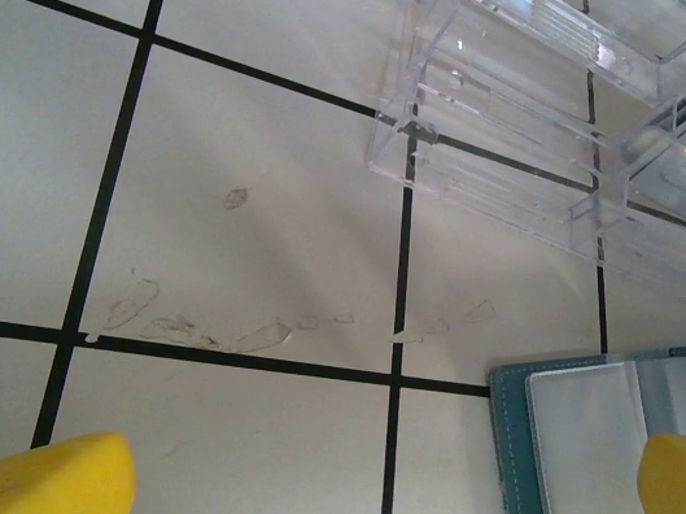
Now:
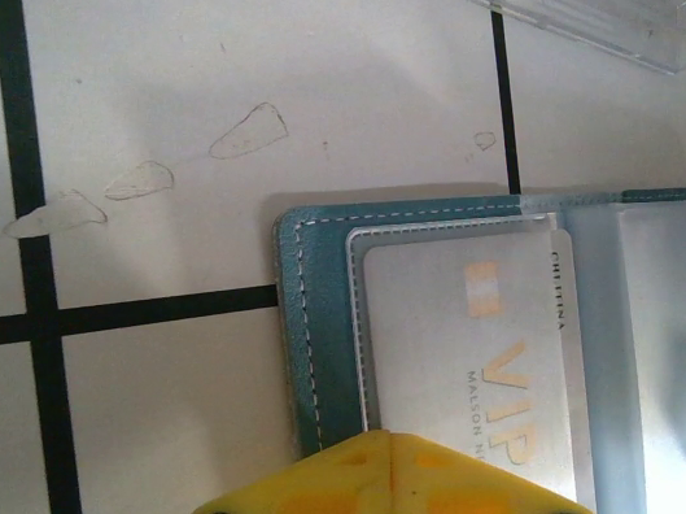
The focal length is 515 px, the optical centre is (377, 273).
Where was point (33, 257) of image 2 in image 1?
[396, 351]
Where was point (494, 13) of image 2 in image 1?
[598, 267]
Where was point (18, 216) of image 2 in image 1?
[394, 333]
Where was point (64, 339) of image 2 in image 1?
[401, 389]
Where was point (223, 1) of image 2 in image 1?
[476, 253]
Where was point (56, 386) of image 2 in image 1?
[395, 409]
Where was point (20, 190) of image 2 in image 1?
[396, 322]
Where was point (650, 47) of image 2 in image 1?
out of view
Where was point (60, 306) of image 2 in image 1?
[401, 374]
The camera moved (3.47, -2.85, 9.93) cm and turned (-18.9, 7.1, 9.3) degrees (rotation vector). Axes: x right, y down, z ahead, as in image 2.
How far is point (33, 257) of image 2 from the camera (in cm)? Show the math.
In image 1: (396, 351)
Lens distortion: small
Without the rotation = (396, 351) rotated by (18.9, -7.1, -9.3) degrees = (330, 181)
Disparity in x = 330 - 33 = 297 px
Pixels from centre = 330 - 377 = -47 px
Depth = (focal length × move right - pixels from centre × move ahead) / disparity = (515 × 3.47 - (-47) × 9.93) / 297 = (1787.05 - (-466.71)) / 297 = 2253.76 / 297 = 7.6 cm
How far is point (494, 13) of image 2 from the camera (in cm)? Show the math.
In image 1: (598, 267)
Lens distortion: small
Without the rotation = (598, 267) rotated by (18.9, -7.1, -9.3) degrees = (520, 62)
Disparity in y = 62 - 13 = 49 px
Pixels from centre = 62 - 273 = -211 px
Depth = (focal length × move down - pixels from centre × move ahead) / disparity = (515 × (-2.85) - (-211) × 9.93) / 49 = (-1467.75 - (-2095.23)) / 49 = 627.48 / 49 = 12.8 cm
